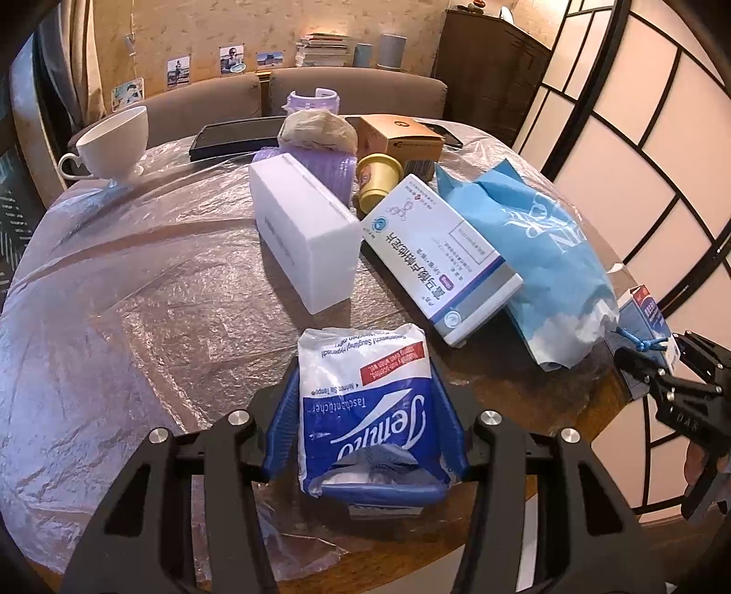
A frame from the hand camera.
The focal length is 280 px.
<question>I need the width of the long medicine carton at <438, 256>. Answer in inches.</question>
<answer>~2.0 in</answer>
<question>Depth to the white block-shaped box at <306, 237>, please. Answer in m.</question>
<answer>~0.106 m</answer>
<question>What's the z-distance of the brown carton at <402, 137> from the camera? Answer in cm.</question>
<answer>~19.2 cm</answer>
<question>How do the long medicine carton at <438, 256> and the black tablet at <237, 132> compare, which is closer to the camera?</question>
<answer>the long medicine carton</answer>
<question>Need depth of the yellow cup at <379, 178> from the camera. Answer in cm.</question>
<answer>~18.3 cm</answer>
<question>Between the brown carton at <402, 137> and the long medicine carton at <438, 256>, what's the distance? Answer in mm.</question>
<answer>~115 mm</answer>
